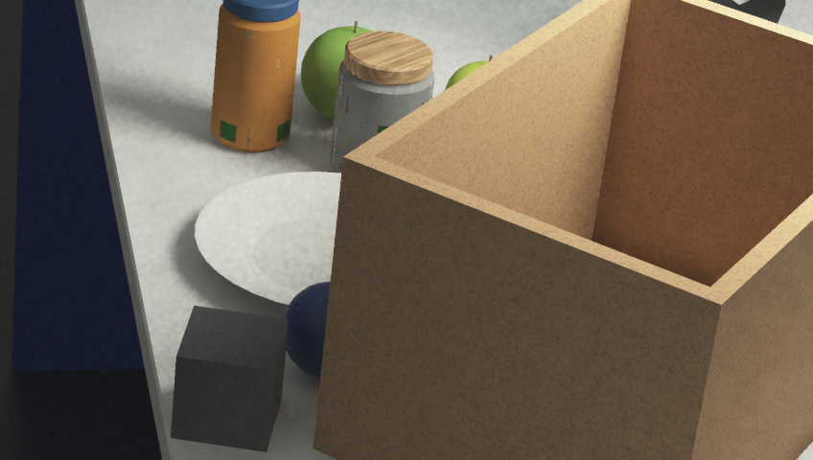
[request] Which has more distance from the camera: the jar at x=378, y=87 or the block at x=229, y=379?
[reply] the jar
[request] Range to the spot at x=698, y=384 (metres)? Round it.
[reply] 1.5 metres
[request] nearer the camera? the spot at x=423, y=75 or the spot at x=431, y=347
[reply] the spot at x=431, y=347
